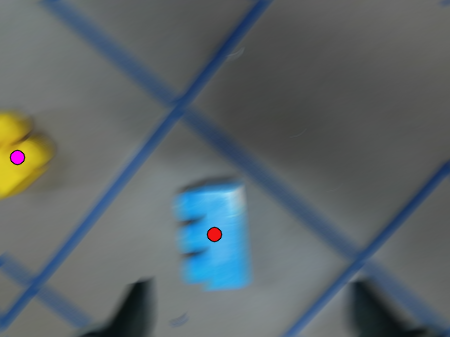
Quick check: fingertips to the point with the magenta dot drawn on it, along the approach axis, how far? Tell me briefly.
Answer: About 13.7cm along the axis.
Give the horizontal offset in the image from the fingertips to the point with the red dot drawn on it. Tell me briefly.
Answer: 2.4cm left, approximately.
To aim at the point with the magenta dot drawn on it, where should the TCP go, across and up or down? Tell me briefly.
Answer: 20.1cm left and 5.3cm up.
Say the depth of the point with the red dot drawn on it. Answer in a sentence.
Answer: The depth is 29.7cm.
